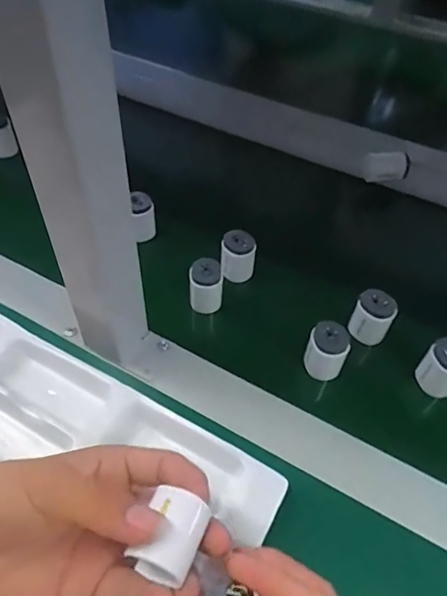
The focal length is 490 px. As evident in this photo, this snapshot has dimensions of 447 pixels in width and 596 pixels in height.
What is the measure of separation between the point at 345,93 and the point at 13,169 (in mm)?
685

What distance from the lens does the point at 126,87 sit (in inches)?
25.09

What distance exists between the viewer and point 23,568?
249mm

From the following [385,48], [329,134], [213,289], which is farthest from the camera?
[385,48]

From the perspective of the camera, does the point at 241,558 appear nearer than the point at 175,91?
Yes

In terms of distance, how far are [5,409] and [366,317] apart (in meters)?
0.284

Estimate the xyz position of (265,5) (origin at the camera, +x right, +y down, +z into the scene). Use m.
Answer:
(0.102, -0.703, 1.164)

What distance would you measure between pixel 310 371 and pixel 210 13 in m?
1.029

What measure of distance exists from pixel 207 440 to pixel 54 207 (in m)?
0.298

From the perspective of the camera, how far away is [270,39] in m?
1.320

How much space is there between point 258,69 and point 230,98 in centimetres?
80.9

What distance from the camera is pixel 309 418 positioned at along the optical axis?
0.361 m

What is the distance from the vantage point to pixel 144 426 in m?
0.345

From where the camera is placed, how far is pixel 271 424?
0.362 meters

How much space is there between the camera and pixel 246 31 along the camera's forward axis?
1254 mm

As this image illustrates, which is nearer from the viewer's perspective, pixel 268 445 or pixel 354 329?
pixel 268 445

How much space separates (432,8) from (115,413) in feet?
2.814

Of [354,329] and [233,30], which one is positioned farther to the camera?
[233,30]

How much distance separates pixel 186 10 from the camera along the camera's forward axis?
1.054m

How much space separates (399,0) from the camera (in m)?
0.765

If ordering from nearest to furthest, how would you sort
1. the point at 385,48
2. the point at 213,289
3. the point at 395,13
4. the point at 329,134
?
1. the point at 213,289
2. the point at 329,134
3. the point at 395,13
4. the point at 385,48

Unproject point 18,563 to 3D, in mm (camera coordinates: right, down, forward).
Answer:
(-104, 135, 248)

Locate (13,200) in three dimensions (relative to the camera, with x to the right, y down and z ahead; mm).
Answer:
(-233, -108, 533)
